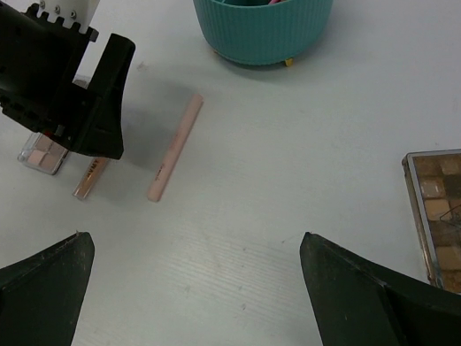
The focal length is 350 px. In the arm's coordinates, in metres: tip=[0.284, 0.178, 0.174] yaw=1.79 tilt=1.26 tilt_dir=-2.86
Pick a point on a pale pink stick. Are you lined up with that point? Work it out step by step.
Pale pink stick: at (188, 119)
Going straight down, the gripper lands at: (235, 291)
Offset right in the picture ≈ -0.043 m
Offset up in the picture ≈ 0.184 m
Picture right, in the arm's axes = (cos(yaw), sin(yaw)) = (cos(1.79), sin(1.79)) = (-0.217, 0.976)
Picture up, in the arm's axes = (-sin(yaw), cos(yaw)) = (-0.976, -0.217)
Move = offset right × picture right + offset up × picture up = -0.043 × (-0.217, 0.976) + 0.184 × (-0.976, -0.217) = (-0.170, -0.082) m
Target = tip + move = (0.284, 0.178) + (-0.170, -0.082) = (0.114, 0.096) m
Length of the move = √((-0.170)² + (-0.082)²) = 0.189 m
Lined up (within 0.02 m)? 0.189 ≥ 0.02, so no
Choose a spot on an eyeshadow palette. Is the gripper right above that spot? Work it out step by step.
Eyeshadow palette: at (42, 155)
Going straight down, the gripper lands at: (235, 291)
Offset right in the picture ≈ -0.216 m
Offset up in the picture ≈ 0.158 m
Picture right, in the arm's axes = (cos(yaw), sin(yaw)) = (cos(1.79), sin(1.79)) = (-0.217, 0.976)
Picture up, in the arm's axes = (-sin(yaw), cos(yaw)) = (-0.976, -0.217)
Move = offset right × picture right + offset up × picture up = -0.216 × (-0.217, 0.976) + 0.158 × (-0.976, -0.217) = (-0.107, -0.245) m
Target = tip + move = (0.284, 0.178) + (-0.107, -0.245) = (0.177, -0.067) m
Length of the move = √((-0.107)² + (-0.245)²) = 0.267 m
Lined up (within 0.02 m)? 0.267 ≥ 0.02, so no
